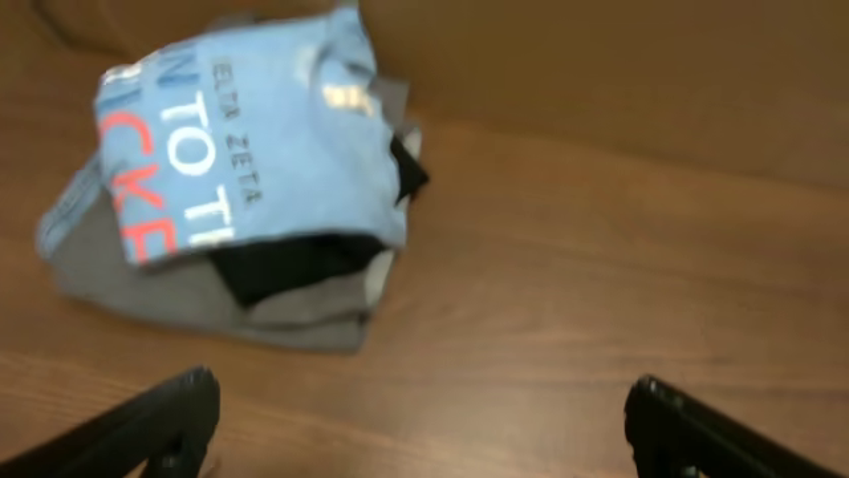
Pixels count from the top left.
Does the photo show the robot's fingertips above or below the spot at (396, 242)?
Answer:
Below.
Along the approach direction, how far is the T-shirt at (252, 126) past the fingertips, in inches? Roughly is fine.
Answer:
~11 in.
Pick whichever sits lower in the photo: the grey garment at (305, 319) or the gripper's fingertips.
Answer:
The gripper's fingertips.
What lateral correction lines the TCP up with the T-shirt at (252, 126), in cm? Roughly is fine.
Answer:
Left: 14 cm.
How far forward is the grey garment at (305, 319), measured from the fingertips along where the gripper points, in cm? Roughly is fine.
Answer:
~21 cm.
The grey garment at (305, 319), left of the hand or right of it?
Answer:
Left.
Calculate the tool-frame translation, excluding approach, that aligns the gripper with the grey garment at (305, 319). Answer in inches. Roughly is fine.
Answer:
Left: 4 in, down: 5 in.
